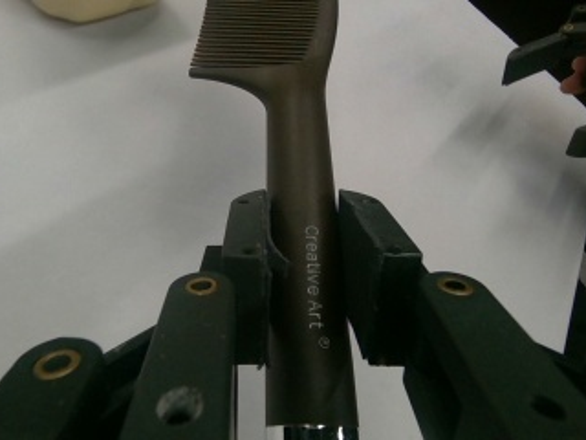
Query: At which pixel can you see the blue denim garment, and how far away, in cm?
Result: I can't answer that: there isn't a blue denim garment in the photo.
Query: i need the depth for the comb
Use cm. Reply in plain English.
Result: 9.6 centimeters, roughly.
